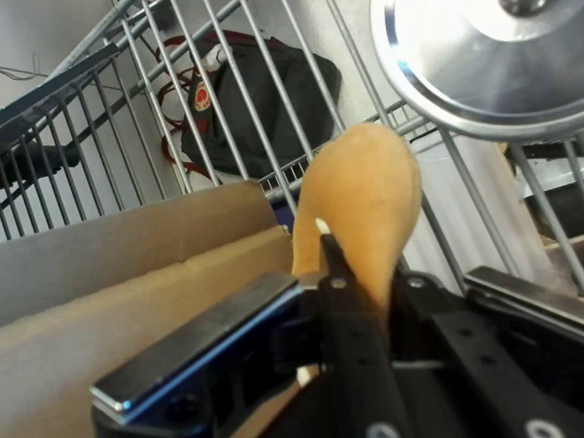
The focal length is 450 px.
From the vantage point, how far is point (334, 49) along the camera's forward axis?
3.043ft

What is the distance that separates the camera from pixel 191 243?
194mm

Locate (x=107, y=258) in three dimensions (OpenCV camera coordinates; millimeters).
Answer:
(-71, 15, 170)

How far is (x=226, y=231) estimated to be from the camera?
0.678 feet

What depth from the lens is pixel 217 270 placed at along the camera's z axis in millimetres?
196

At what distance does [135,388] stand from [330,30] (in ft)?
3.130

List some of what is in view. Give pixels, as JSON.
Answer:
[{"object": "toy", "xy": [365, 171]}]

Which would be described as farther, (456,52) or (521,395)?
(456,52)

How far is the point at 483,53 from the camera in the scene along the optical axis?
0.492ft

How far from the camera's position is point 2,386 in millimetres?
140

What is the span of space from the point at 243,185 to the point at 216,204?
0.018 metres

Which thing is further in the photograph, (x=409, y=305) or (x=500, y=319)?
(x=409, y=305)

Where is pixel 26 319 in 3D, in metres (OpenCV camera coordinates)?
(-0.092, 0.035, 0.152)

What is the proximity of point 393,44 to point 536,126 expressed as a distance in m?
0.056

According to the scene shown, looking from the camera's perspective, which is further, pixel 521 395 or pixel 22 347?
pixel 22 347

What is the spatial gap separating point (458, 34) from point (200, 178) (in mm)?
972

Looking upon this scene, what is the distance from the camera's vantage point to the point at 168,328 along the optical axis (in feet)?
0.350

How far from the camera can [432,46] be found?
156mm
